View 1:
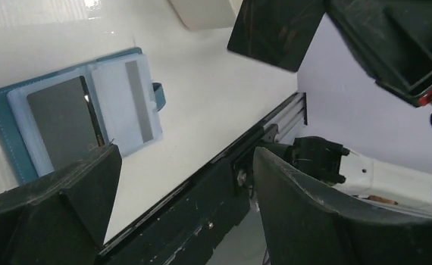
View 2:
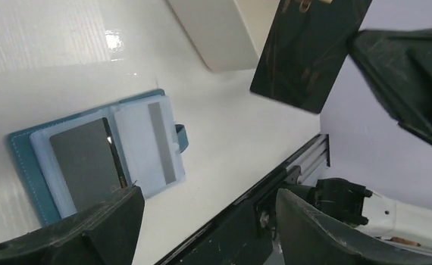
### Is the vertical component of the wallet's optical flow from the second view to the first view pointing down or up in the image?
Up.

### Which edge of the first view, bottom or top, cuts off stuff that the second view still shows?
Top.

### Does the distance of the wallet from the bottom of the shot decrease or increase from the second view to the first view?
Increase.

